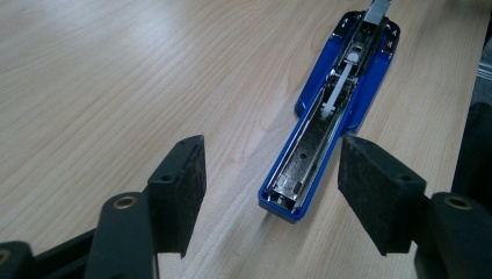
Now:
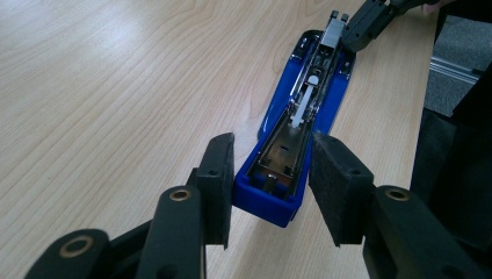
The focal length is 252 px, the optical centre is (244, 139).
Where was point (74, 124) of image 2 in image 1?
[122, 91]
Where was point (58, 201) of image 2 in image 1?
[106, 155]
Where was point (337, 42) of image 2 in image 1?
[380, 19]
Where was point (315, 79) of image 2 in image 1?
[355, 57]
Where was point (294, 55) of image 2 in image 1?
[334, 34]
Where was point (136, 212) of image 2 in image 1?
hidden
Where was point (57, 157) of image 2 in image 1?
[106, 118]
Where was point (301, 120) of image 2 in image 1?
[341, 90]
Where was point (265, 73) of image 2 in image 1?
[303, 52]
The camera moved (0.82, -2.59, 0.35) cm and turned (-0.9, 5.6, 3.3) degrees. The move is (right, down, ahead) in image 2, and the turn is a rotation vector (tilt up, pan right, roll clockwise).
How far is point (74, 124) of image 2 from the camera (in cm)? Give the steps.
Same point in image 1: (122, 91)
Lens distortion: small
Without the rotation = (122, 91) rotated by (0.9, -5.6, -3.3) degrees = (87, 92)
Disparity in y = 92 - 124 = -32 px
Pixels from centre = 92 - 139 = -47 px
Depth = (focal length * move down - pixels from centre * move ahead) / disparity = (252 * (-2.59) - (-47) * 0.35) / (-32) = (-652.68 - (-16.45)) / (-32) = -636.23 / (-32) = 19.9 cm
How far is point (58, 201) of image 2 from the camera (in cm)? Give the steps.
Same point in image 1: (106, 155)
Lens distortion: small
Without the rotation = (106, 155) rotated by (0.9, -5.6, -3.3) degrees = (73, 161)
Disparity in y = 161 - 201 = -40 px
Pixels from centre = 161 - 139 = 22 px
Depth = (focal length * move down - pixels from centre * move ahead) / disparity = (252 * (-2.59) - 22 * 0.35) / (-40) = (-652.68 - 7.7) / (-40) = -660.38 / (-40) = 16.5 cm
